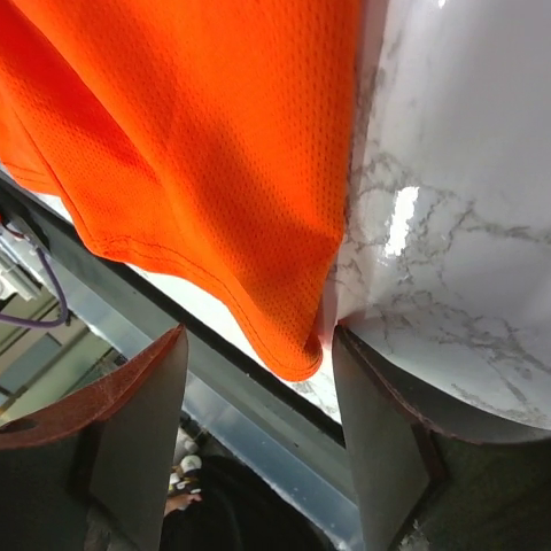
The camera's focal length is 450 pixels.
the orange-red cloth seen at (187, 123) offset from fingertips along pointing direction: 12 mm
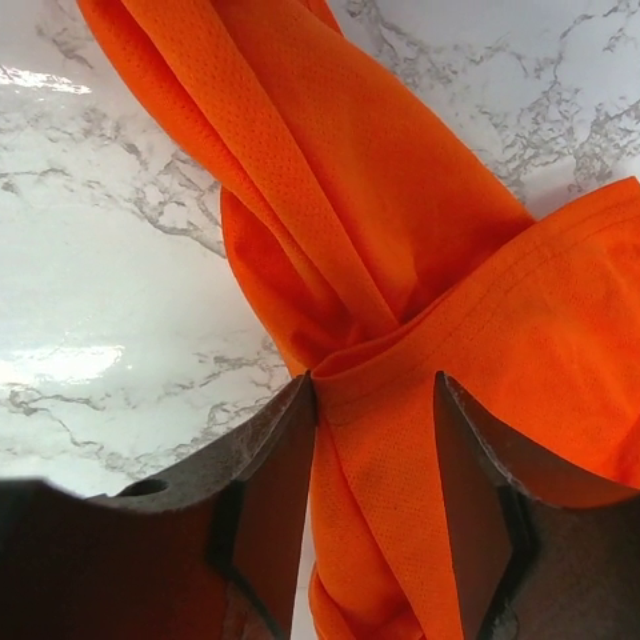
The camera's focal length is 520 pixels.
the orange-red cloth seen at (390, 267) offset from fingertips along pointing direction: 37 mm
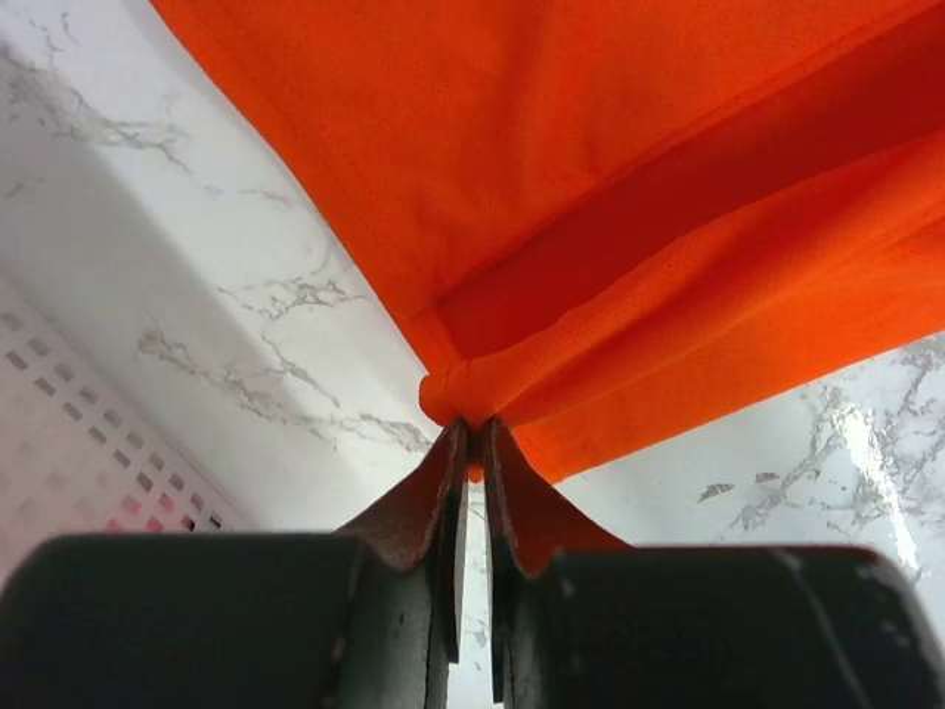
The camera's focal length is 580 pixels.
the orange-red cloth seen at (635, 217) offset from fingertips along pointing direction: 68 mm
